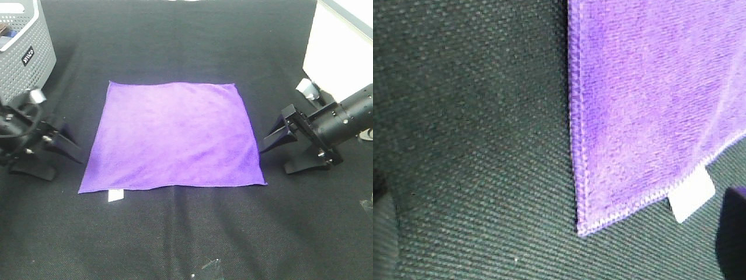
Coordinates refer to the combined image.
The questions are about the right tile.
> How much further along its pointing direction must the tool tip go to reach the level of the tag @ (693, 198), in millimetres?
70
> If we only count the gripper's forward direction, how far is the towel @ (705, 30) from the fingertips, in millimetres?
73
> Should the hand be moved left or right to match up with the tag @ (693, 198)?
right
